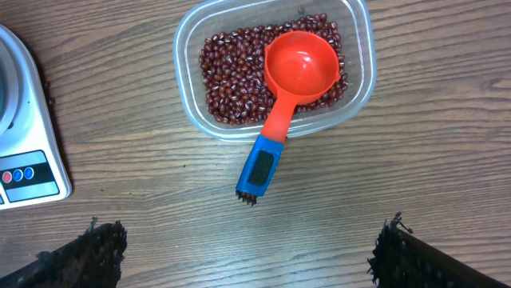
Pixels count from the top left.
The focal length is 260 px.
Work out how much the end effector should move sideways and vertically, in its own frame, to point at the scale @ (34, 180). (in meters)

0.257 meters to the left, 0.094 meters down

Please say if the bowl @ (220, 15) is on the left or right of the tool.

Left

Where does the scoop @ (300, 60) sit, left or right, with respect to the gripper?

Right

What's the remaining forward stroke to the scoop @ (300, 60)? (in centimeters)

~18.0 centimeters

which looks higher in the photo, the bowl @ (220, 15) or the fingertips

The bowl @ (220, 15)

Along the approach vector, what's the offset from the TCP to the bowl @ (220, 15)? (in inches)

~6.7 inches

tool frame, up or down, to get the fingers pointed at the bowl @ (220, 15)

Up

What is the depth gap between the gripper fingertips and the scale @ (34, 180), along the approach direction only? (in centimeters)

~18.1 centimeters

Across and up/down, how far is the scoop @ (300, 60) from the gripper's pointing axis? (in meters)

0.043 meters to the right, 0.040 meters up

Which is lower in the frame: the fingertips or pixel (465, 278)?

Pixel (465, 278)

